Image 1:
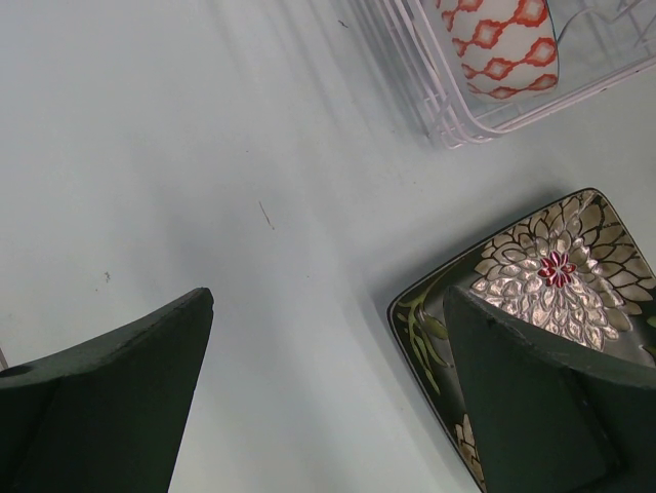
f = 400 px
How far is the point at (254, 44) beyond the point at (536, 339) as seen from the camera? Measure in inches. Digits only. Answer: 9.5
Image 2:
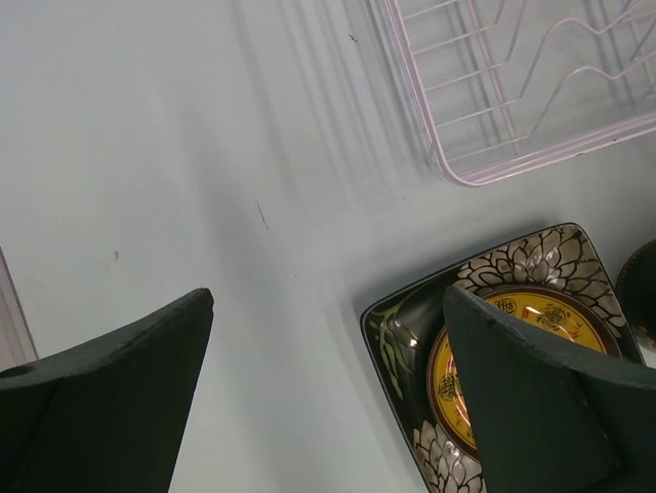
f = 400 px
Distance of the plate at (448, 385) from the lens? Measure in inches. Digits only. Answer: 12.9
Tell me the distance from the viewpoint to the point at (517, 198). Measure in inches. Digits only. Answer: 13.2
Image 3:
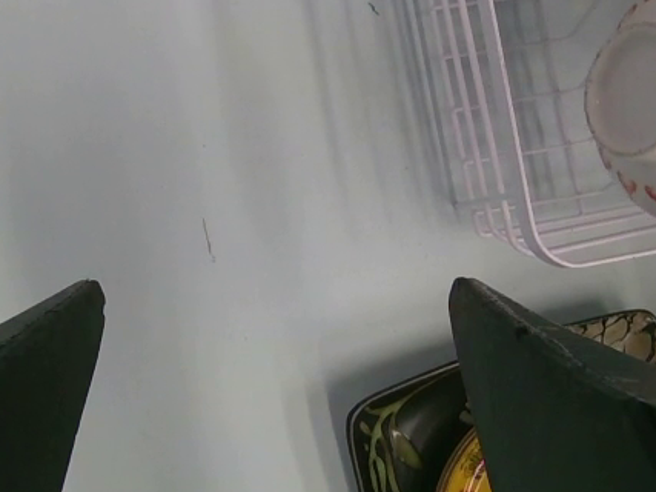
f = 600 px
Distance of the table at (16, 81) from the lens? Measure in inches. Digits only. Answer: 12.9
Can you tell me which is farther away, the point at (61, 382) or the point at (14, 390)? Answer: point at (61, 382)
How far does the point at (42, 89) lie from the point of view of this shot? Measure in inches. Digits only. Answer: 13.0
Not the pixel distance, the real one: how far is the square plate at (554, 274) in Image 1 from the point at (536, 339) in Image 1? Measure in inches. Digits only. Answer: 10.4
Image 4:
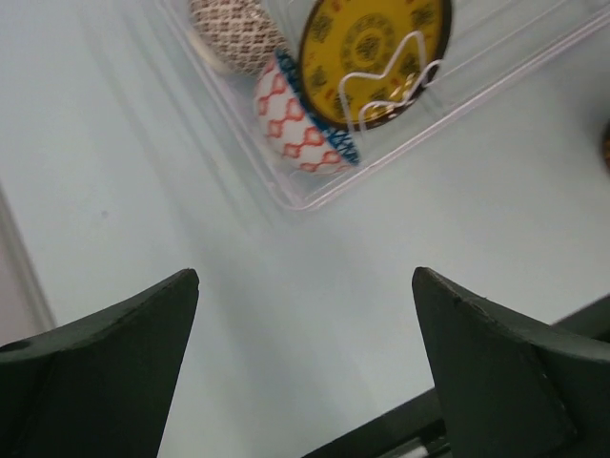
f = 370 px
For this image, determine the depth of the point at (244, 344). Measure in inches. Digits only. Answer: 15.1
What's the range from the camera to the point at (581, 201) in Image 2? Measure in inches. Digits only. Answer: 13.1
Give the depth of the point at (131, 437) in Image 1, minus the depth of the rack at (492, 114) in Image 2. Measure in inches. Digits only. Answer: -9.6
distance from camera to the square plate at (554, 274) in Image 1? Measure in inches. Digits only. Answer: 12.7
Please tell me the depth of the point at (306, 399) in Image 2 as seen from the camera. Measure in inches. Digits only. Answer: 13.9
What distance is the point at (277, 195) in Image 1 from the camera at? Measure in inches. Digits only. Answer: 13.0
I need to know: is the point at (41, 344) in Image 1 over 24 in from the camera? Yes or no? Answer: No.
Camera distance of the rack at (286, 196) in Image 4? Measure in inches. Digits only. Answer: 15.6
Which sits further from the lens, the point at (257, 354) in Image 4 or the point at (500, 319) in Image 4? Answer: point at (257, 354) in Image 4
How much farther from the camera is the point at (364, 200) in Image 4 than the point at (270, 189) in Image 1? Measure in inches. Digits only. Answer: 2.2
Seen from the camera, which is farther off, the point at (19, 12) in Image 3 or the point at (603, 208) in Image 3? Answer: point at (603, 208) in Image 3
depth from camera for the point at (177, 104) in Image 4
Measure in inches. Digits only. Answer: 16.7
